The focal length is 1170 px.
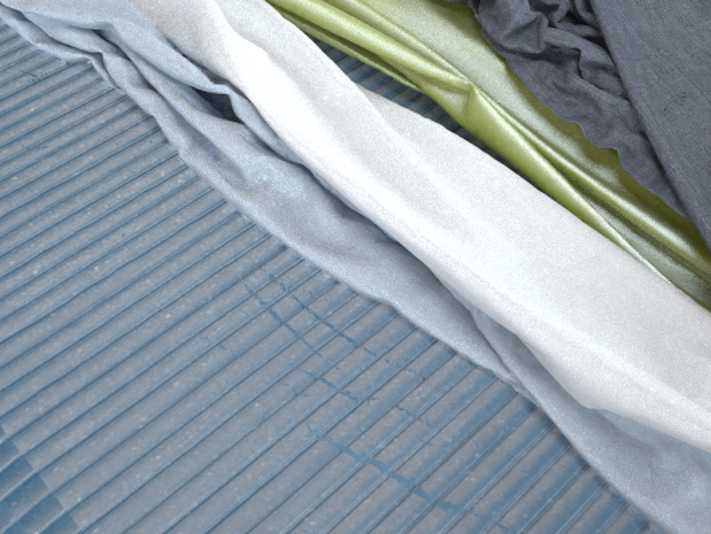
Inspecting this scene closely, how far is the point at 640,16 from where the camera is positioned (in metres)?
1.64

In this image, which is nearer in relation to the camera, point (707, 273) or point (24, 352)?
point (24, 352)

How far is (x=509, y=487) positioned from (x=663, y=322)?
0.27 m

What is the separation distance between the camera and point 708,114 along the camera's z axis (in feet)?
5.00

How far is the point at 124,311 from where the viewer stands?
1.41m

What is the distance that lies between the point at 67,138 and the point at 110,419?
17.0 inches

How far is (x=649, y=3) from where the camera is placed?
166 cm

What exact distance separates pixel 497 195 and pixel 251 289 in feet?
1.10

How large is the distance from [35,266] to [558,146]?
2.27ft

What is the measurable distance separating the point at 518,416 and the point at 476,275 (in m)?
0.16

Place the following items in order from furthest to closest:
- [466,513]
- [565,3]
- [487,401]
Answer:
[565,3], [487,401], [466,513]

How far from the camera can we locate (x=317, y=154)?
1.48 meters

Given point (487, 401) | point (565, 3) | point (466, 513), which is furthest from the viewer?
point (565, 3)

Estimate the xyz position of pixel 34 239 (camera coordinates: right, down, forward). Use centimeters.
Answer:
(-40, -3, 146)

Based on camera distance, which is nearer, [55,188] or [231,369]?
[231,369]

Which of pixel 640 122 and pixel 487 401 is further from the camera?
pixel 640 122

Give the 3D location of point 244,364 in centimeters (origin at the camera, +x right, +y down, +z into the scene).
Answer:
(-13, 11, 138)

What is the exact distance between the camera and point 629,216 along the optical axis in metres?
1.52

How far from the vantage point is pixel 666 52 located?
1600mm

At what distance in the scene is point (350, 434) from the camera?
134 cm

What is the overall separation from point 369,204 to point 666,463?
421mm

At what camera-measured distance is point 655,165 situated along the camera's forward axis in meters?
1.51

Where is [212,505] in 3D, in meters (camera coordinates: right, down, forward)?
(-0.15, 0.23, 1.27)
